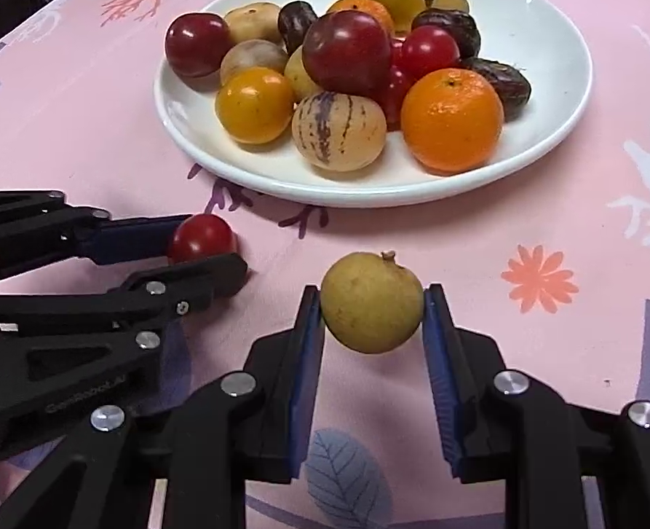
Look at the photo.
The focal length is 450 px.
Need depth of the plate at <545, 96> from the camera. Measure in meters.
0.214 m from the camera.
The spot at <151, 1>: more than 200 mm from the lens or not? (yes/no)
yes
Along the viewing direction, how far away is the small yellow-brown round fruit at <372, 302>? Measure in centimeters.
About 10.9 cm.
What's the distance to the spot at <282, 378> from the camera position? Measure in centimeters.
8.8 cm.
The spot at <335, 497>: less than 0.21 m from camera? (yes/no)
yes
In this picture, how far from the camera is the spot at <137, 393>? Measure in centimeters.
The depth is 11.1 cm.
